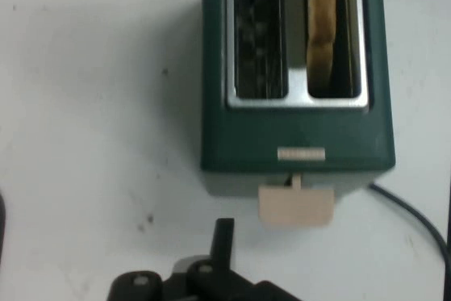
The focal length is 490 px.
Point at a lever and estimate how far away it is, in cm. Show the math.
Position in the image: (296, 205)
Edge pixels: (259, 201), (335, 201)
Apparent size = 335 - 259 = 76 px
True size ≈ 5.0 cm
Distance = focal length · true size / apparent size = 490 · 5.0 / 76 = 32.2 cm
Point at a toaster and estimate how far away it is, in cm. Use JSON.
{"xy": [243, 140], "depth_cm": 31.2}
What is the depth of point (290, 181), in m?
0.326
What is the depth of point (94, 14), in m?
0.502
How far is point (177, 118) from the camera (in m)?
0.480
